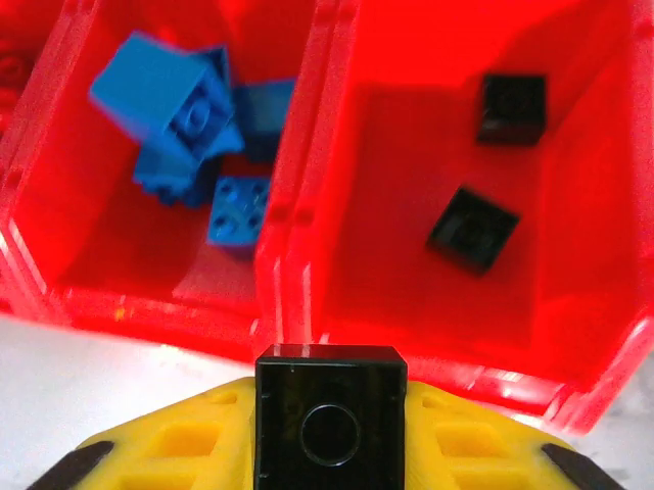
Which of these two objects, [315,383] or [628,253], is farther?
[628,253]

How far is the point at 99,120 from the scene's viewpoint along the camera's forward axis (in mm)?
193

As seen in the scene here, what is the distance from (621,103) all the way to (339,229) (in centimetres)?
11.9

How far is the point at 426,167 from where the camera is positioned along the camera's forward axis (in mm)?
223

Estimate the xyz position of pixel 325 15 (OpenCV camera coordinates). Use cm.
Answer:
(-0.1, -9.7, 16.6)

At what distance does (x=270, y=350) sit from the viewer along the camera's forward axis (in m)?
0.090

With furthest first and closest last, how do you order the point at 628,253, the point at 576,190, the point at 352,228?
the point at 352,228, the point at 576,190, the point at 628,253

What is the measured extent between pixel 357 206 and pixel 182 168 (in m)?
0.093

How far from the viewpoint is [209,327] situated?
0.172m

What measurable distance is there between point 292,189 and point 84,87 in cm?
11.7

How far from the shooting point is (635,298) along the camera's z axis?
0.401 ft

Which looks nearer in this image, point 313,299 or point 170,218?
point 313,299

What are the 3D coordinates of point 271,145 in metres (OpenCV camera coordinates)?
(-0.030, -0.055, 0.215)

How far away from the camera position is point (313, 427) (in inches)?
3.32

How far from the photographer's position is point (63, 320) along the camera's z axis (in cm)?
18.6

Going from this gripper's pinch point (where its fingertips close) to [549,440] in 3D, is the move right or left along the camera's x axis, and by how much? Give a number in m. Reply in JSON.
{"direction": "right", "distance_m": 0.036}

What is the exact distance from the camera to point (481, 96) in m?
0.210

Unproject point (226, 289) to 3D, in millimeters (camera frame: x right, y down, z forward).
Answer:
(-54, 22, 217)

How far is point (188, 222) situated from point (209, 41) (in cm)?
10.2

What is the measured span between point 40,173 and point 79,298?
0.056 metres

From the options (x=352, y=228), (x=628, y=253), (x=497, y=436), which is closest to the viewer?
(x=497, y=436)

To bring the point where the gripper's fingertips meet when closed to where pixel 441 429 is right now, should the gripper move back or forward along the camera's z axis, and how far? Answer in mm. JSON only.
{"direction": "back", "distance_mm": 23}

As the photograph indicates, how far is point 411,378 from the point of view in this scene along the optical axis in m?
0.161

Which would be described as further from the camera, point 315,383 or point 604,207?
point 604,207

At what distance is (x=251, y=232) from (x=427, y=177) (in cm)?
10.3

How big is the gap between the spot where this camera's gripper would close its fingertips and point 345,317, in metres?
0.111

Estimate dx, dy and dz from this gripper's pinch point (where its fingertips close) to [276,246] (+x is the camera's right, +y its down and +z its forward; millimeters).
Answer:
(-18, -37, 45)
